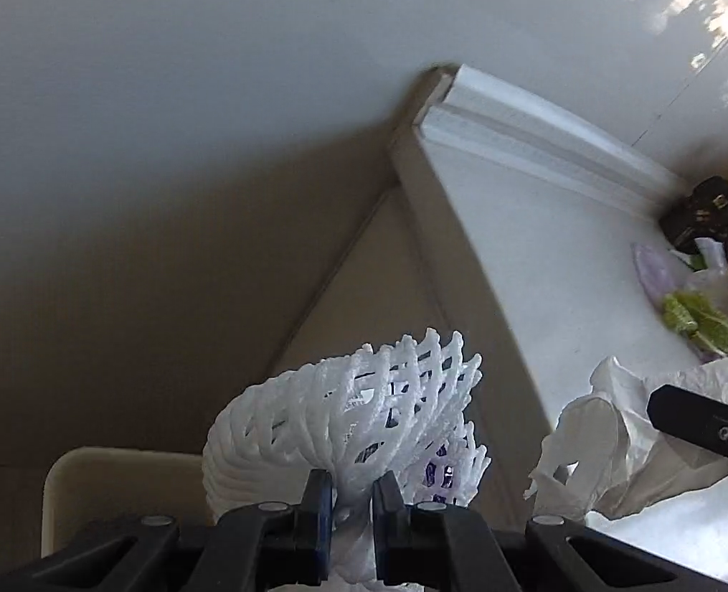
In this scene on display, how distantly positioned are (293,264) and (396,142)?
15.6 cm

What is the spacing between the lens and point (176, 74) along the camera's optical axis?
11.87 inches

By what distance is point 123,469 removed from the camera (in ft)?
1.30

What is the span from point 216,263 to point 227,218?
0.178 feet

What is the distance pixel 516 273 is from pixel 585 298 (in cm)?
6.7

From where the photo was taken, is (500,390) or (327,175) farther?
(327,175)

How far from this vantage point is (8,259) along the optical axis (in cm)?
36.7

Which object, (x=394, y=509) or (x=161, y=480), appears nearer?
(x=394, y=509)

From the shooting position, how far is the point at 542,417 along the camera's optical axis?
252 mm

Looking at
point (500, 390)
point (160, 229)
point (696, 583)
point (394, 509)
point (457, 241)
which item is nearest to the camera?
point (696, 583)

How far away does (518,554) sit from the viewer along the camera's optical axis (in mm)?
85

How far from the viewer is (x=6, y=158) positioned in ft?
0.98

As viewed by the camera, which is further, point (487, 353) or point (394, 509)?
point (487, 353)

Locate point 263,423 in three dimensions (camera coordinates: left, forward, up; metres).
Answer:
(0.027, 0.139, -0.034)

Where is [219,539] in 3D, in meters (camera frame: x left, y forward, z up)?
(0.025, 0.081, -0.041)

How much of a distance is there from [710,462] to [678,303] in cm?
26.4

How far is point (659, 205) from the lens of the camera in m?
0.54

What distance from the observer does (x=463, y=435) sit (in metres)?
0.16

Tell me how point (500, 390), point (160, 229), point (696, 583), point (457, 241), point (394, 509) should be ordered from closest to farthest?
1. point (696, 583)
2. point (394, 509)
3. point (500, 390)
4. point (457, 241)
5. point (160, 229)

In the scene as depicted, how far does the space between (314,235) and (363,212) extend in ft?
0.15

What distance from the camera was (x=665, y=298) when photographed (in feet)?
1.33

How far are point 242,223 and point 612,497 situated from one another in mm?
341

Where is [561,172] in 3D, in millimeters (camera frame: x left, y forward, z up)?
(-177, 448, 114)
